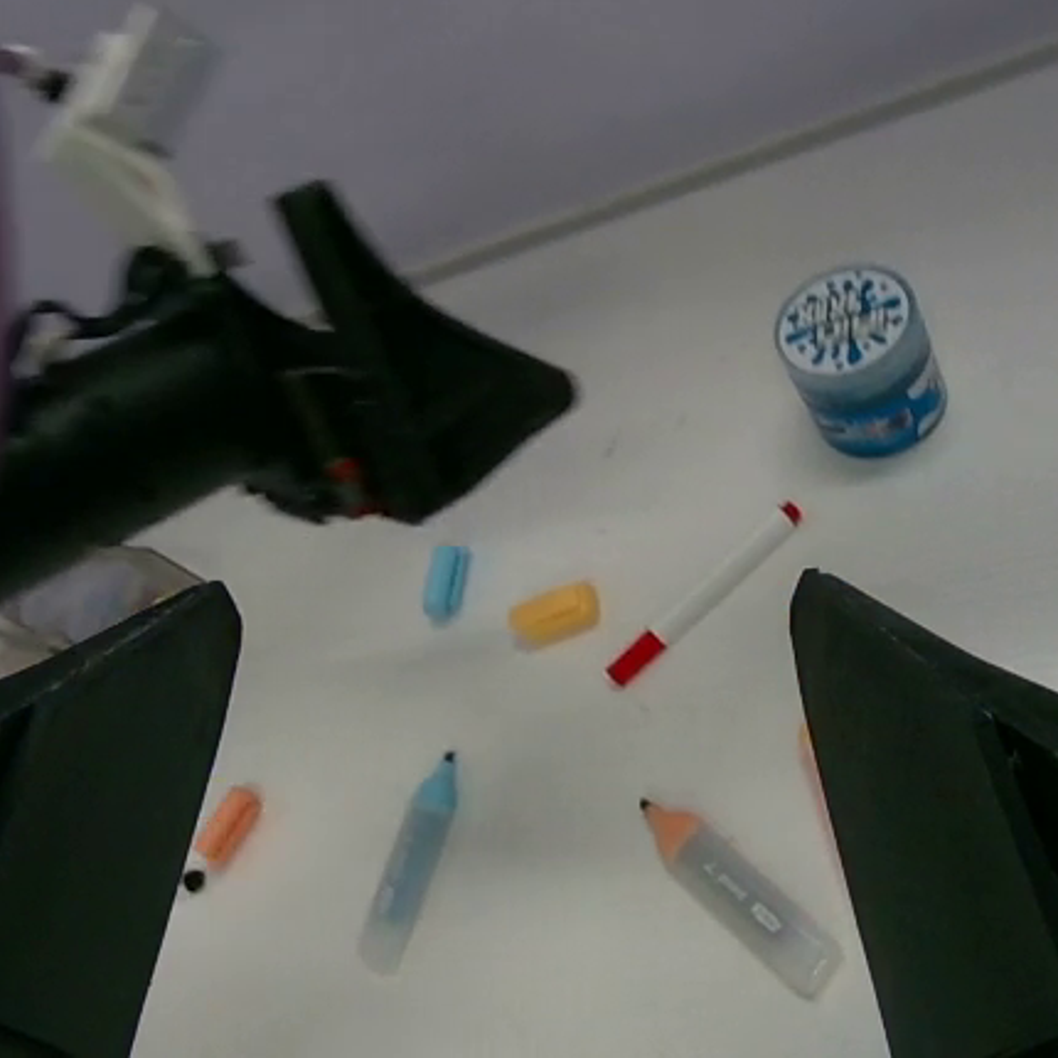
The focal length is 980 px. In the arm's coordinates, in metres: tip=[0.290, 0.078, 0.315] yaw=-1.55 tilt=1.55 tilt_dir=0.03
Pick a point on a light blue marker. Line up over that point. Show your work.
Light blue marker: pixel (429, 818)
Where the gripper would land: (935, 964)
Error right in the picture ≈ -0.218 m
Error up in the picture ≈ 0.089 m
Picture right, in the arm's axes = (cos(yaw), sin(yaw)) = (cos(-1.55), sin(-1.55)) = (0.021, -1.000)
Picture up, in the arm's axes = (-sin(yaw), cos(yaw)) = (1.000, 0.021)
Move = error right · picture right + error up · picture up = -0.218 · (0.021, -1.000) + 0.089 · (1.000, 0.021) = (0.084, 0.220) m
Goal = tip + move = (0.290, 0.078) + (0.084, 0.220) = (0.374, 0.298) m
Distance to move = √(0.084² + 0.220²) = 0.235 m
Lined up before moving (within 0.02 m)? 0.235 ≥ 0.02, so no
